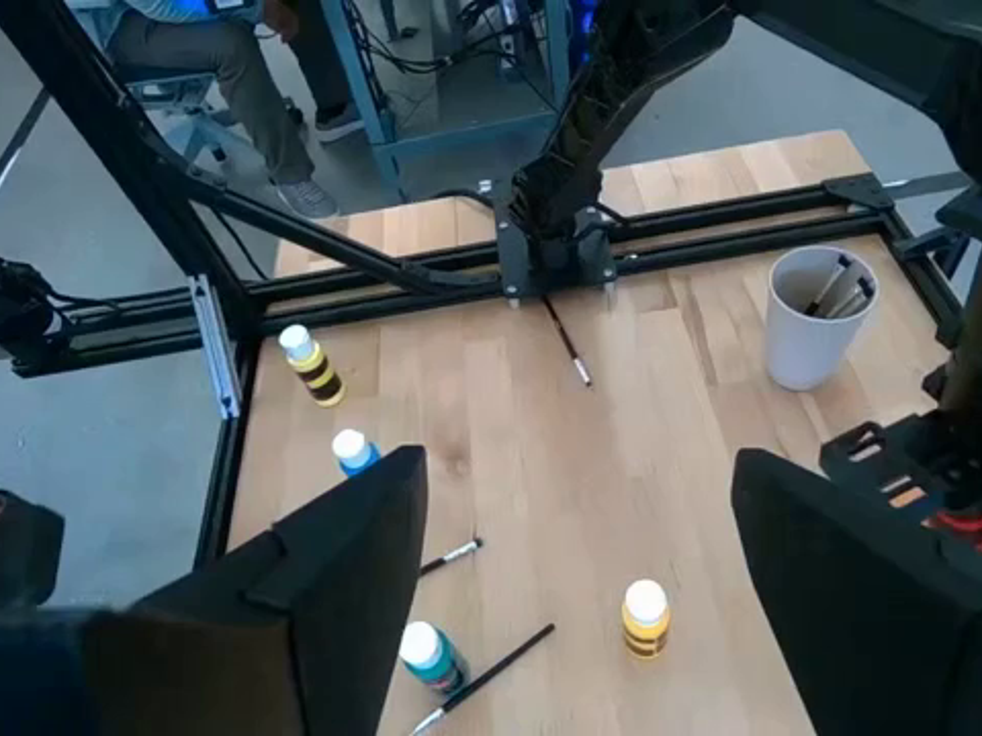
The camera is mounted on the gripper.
Set the gripper width for the cup near [807, 340]: how wide is it (cm)?
7.8
What's the distance to the white cap near [643, 600] from the camera position (cm)?
44.2
What is the real-world size of the cup near [807, 340] at its longest (cm)?
13.0
